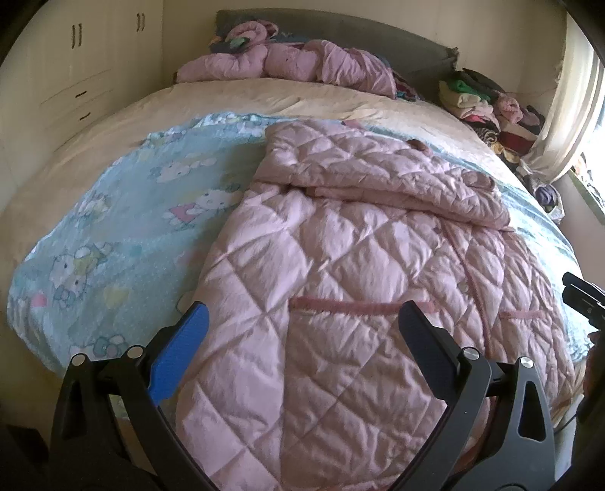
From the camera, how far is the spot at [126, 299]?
Around 0.185 m

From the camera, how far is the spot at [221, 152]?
Around 0.417 m

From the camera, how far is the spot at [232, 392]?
Around 0.128 m

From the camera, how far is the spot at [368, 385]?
Around 0.143 m

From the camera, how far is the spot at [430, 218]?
Around 0.299 m

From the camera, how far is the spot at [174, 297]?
Around 0.199 m

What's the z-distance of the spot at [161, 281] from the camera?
Around 0.207 m

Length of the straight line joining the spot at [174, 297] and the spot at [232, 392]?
Around 0.116 m

